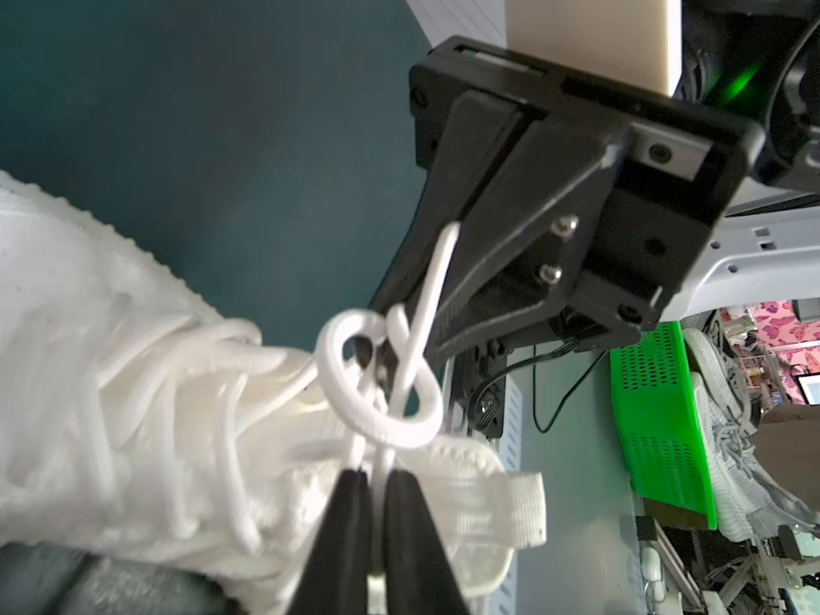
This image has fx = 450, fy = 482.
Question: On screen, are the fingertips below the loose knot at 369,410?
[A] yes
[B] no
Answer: A

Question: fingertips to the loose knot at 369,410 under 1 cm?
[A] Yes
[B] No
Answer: B

